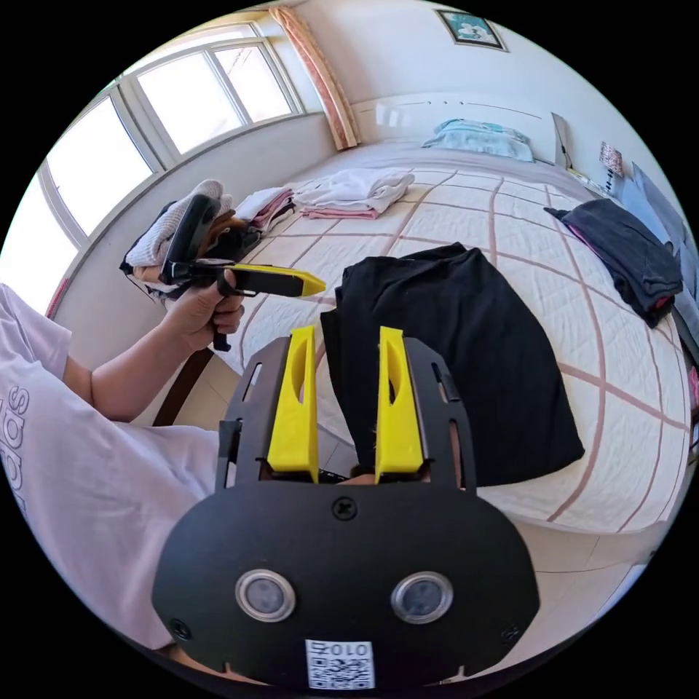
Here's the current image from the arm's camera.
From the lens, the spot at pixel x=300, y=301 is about 34.2 centimeters away.
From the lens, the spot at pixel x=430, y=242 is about 34.0 centimeters away.
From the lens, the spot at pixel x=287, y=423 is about 7.0 centimeters away.
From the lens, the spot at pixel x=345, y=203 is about 44.8 centimeters away.
